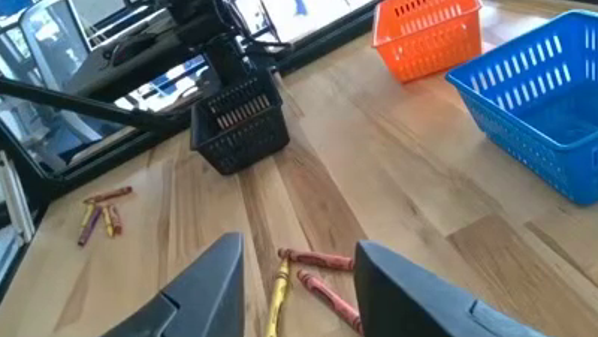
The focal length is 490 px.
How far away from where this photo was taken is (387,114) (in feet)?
1.669

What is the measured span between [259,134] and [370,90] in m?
0.144

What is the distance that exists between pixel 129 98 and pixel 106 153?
35.9cm

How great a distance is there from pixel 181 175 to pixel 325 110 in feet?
0.652

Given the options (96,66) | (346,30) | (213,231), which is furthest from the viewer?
(96,66)

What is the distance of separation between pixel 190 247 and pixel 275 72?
0.363 metres

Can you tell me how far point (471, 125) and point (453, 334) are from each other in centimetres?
38.8

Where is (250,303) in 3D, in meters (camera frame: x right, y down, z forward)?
(-0.037, 0.101, 0.360)

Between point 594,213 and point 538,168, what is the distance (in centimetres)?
4.3

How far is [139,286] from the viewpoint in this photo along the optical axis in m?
0.441

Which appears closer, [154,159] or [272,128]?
[272,128]

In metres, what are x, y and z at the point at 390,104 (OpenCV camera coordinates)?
(0.097, -0.068, 0.524)

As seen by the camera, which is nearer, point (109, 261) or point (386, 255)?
point (386, 255)

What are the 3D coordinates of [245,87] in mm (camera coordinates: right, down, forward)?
(-71, -106, 638)

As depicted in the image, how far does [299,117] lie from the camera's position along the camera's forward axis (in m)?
0.598

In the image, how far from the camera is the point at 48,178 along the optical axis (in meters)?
0.734

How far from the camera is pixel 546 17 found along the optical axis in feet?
1.746

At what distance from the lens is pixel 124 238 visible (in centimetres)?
53.4

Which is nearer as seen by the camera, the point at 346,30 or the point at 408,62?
the point at 408,62

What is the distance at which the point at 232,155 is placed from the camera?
1.748ft

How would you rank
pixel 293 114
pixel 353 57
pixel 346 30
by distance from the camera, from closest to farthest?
pixel 293 114 < pixel 353 57 < pixel 346 30

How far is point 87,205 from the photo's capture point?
66.4cm

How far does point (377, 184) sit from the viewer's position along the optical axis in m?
0.415
